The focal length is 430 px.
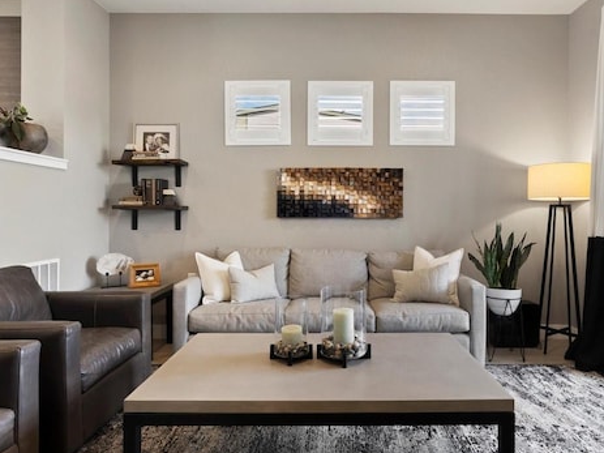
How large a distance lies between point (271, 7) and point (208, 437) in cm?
335

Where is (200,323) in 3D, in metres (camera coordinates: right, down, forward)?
(-0.70, 0.67, 3.08)

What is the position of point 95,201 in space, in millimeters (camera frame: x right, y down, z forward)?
(-1774, -220, 3854)

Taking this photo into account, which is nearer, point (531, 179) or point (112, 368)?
point (112, 368)

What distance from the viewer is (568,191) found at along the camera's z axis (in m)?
3.17

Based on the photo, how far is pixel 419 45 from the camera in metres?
3.79

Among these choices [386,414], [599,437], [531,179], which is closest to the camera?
[386,414]

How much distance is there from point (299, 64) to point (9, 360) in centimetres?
314

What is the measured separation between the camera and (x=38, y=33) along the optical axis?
11.1 ft

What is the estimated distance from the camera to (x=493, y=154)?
3778 mm

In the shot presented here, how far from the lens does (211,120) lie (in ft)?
13.0

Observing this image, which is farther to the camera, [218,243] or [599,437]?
[218,243]

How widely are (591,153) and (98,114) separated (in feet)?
13.5

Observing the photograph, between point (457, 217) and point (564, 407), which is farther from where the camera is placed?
point (457, 217)

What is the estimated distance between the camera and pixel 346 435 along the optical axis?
7.08 feet

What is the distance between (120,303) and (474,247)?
291 cm

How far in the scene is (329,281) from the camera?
3574mm

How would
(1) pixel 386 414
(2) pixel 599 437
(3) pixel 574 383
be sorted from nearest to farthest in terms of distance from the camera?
(1) pixel 386 414 → (2) pixel 599 437 → (3) pixel 574 383

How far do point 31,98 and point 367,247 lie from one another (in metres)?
2.94

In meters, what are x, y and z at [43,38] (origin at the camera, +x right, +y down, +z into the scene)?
(-1.96, -1.44, 3.39)

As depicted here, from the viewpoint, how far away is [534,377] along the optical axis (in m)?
2.87

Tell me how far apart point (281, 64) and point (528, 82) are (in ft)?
7.46

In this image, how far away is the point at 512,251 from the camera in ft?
11.3
